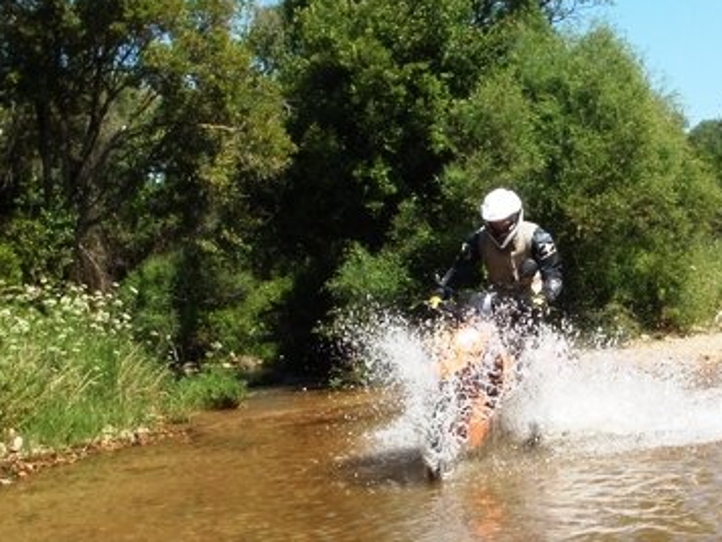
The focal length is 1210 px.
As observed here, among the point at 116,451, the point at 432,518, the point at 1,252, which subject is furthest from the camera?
the point at 1,252

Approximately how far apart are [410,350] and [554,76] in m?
9.58

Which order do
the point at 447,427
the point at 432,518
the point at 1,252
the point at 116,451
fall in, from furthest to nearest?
the point at 1,252
the point at 116,451
the point at 447,427
the point at 432,518

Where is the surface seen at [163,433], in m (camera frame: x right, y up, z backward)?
(-2.36, -1.95, -14.58)

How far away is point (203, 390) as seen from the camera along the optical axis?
1793cm

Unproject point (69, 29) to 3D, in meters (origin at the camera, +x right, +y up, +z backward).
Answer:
(-4.93, 4.08, -21.49)

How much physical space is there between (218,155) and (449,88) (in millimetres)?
4544

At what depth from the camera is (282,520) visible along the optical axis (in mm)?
7954

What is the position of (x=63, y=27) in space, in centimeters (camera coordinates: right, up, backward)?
(-502, 411, -2145)

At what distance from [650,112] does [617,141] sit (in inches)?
32.3

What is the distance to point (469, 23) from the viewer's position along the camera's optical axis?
25.0 m

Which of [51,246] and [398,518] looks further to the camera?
[51,246]

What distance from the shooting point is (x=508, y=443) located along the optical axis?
1026cm

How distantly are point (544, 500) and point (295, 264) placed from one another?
17.9 m

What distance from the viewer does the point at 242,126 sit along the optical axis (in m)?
22.7

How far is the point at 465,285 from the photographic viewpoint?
1039 centimetres

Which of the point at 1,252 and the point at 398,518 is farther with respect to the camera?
the point at 1,252

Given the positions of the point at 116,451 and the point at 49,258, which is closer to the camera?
the point at 116,451

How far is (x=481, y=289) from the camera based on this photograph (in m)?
10.4

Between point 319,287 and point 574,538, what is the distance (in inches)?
710

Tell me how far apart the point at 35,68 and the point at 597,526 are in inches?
687

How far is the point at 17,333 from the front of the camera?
13.2 m

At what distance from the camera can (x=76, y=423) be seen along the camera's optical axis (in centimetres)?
1321
